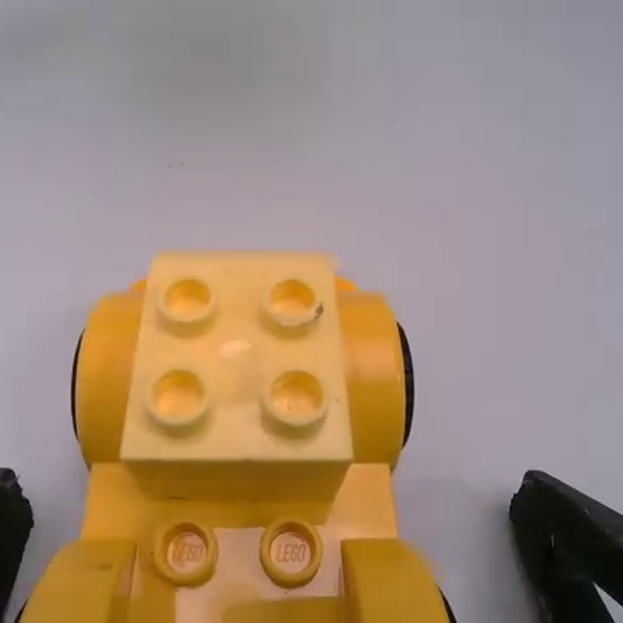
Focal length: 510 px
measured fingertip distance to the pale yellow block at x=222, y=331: 0.037 m
